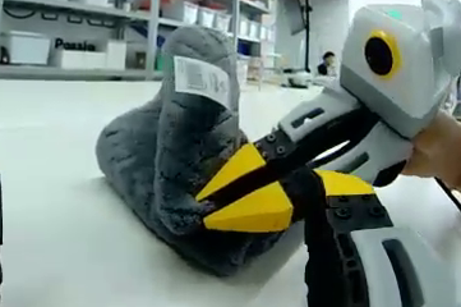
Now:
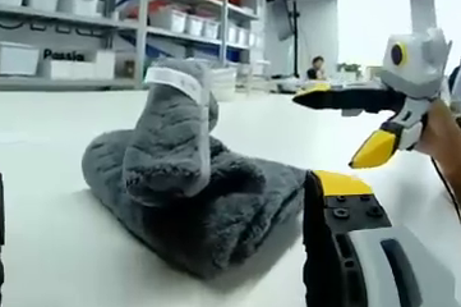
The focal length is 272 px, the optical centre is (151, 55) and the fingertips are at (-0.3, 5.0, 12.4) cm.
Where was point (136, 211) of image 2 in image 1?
[150, 204]
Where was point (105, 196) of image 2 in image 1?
[119, 185]
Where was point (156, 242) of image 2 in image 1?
[171, 236]
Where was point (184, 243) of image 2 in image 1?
[199, 238]
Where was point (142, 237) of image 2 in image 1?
[157, 230]
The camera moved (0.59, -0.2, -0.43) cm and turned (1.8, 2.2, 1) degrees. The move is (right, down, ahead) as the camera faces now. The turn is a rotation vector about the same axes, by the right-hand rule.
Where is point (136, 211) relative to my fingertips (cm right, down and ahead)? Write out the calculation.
Same point in image 1: (150, 204)
Lens distortion: too large to triangulate
Estimated depth ~ 18.1 cm
Right of the camera ~ -1.2 cm
Down from the camera ~ 11.7 cm
Offset = (right, down, depth) - fingertips = (-1.2, 11.7, 18.1) - (-0.3, 5.0, 12.4) = (-0.9, 6.7, 5.7) cm
Is that point where the fingertips would close? no
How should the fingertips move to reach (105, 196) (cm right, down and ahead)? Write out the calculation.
Same point in image 1: (119, 185)
Lens distortion: too large to triangulate
Estimated depth ~ 21.7 cm
Right of the camera ~ -4.1 cm
Down from the camera ~ 12.5 cm
Offset = (right, down, depth) - fingertips = (-4.1, 12.5, 21.7) - (-0.3, 5.0, 12.4) = (-3.8, 7.5, 9.3) cm
Is that point where the fingertips would close? no
